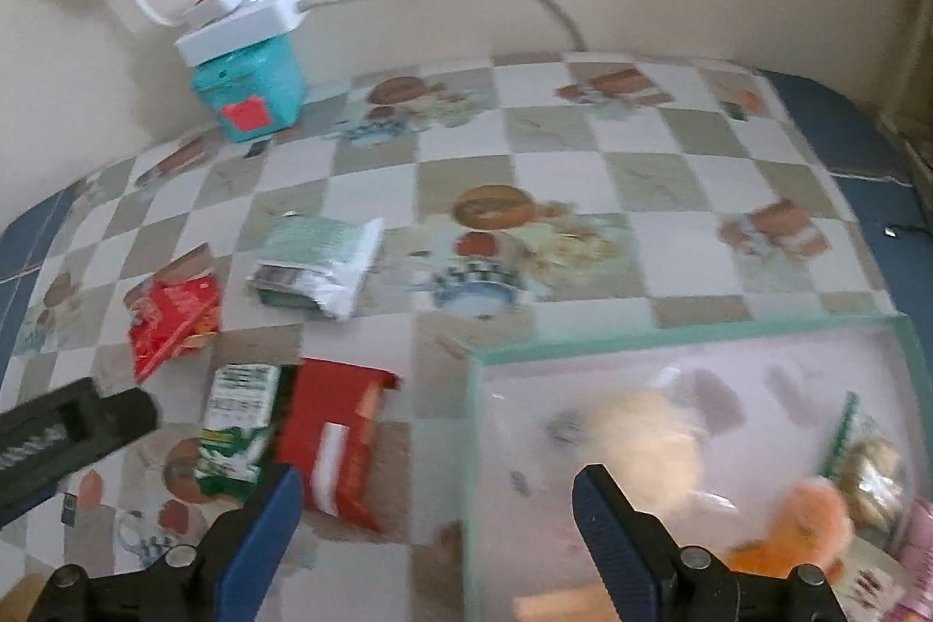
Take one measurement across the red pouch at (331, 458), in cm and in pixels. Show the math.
Real size ~ 7.0 cm
Opposite edges: (325, 511), (343, 363)
Size in pixels = sqrt((343 - 325)**2 + (511 - 363)**2) = 149 px
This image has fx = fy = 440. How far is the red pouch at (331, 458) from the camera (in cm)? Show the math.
Depth = focal length * real size / size in pixels = 440 * 7.0 / 149 = 20.7 cm
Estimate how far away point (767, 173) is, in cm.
24.7
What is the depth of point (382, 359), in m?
0.234
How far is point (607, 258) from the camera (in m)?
0.238
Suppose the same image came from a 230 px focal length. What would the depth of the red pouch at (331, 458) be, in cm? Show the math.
Depth = focal length * real size / size in pixels = 230 * 7.0 / 149 = 10.8 cm
